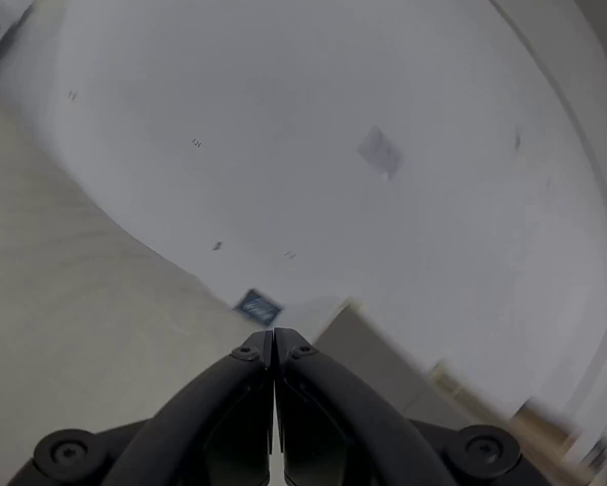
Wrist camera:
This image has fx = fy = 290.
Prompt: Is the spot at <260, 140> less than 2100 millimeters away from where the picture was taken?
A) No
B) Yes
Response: B) Yes

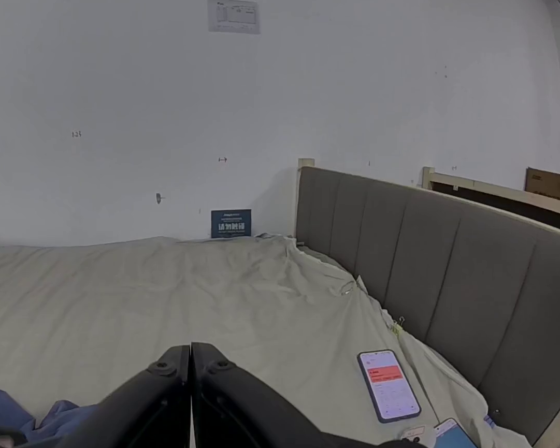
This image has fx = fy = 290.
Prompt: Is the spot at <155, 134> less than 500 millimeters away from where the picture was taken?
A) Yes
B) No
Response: B) No

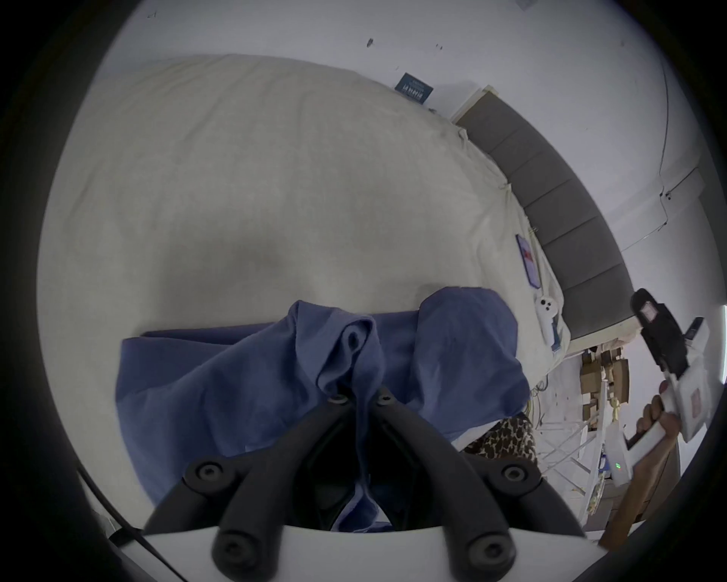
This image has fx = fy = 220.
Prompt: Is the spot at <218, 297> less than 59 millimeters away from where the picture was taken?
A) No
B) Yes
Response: A) No

